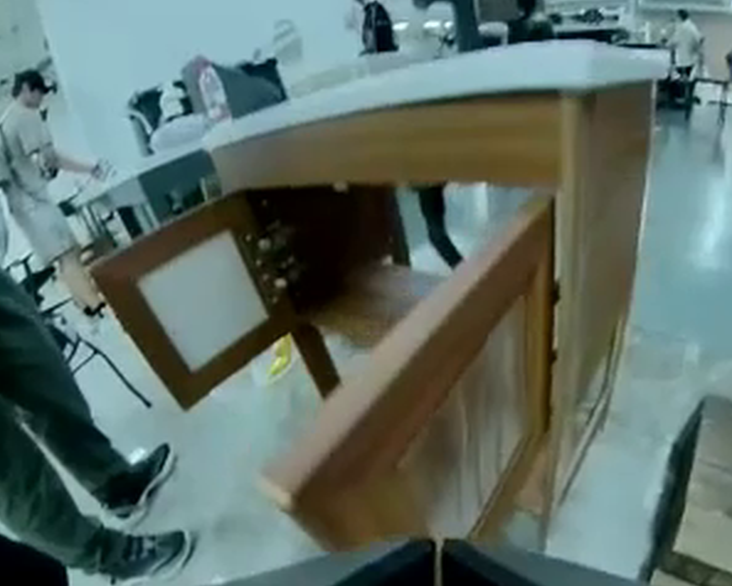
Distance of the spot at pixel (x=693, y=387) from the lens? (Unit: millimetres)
Depth: 533 mm.
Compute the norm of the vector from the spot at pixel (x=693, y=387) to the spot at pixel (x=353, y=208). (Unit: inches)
About 31.5 in apart.
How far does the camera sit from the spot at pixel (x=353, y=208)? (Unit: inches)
I'd estimate 32.8 in.
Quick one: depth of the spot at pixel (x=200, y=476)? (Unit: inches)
Approximately 39.1 in.
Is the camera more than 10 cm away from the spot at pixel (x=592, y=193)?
yes
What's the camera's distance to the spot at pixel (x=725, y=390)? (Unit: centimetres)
That's 48.1 cm.
